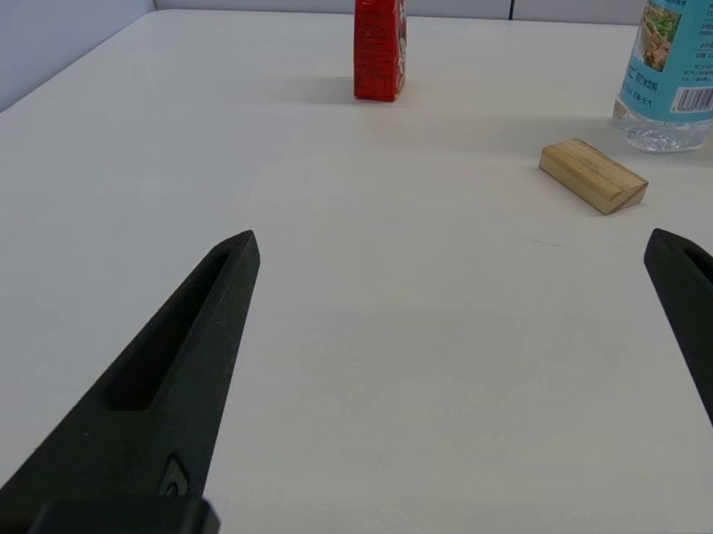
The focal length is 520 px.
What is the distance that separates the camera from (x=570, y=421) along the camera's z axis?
7.35 inches

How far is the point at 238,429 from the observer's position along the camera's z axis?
19.6 centimetres

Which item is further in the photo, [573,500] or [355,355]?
[355,355]

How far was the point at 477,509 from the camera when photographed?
0.542 feet

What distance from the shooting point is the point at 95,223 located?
30.0 cm

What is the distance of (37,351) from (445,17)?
1.751 feet

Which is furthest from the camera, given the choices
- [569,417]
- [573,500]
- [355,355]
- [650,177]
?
[650,177]

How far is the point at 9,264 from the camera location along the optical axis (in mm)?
276

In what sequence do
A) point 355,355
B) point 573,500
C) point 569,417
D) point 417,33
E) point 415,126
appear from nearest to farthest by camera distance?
point 573,500
point 569,417
point 355,355
point 415,126
point 417,33

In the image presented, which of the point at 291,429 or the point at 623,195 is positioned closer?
the point at 291,429

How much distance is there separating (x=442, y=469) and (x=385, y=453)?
0.069 feet

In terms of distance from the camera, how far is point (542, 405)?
193mm

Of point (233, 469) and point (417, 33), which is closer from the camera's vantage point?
point (233, 469)

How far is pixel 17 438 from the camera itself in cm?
20.0

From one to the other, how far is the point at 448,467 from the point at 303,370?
0.071m

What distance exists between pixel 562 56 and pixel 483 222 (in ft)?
0.988

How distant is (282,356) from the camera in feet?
0.724

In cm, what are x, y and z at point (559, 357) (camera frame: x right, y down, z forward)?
(8.6, 3.9, 20.9)

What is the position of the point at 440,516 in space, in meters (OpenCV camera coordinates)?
(0.027, 0.082, 0.165)

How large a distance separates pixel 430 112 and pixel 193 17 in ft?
1.136

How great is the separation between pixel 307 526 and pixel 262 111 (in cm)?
31.6

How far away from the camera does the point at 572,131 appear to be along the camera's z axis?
0.364m

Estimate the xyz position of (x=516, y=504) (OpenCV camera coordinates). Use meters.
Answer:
(0.053, 0.079, 0.165)
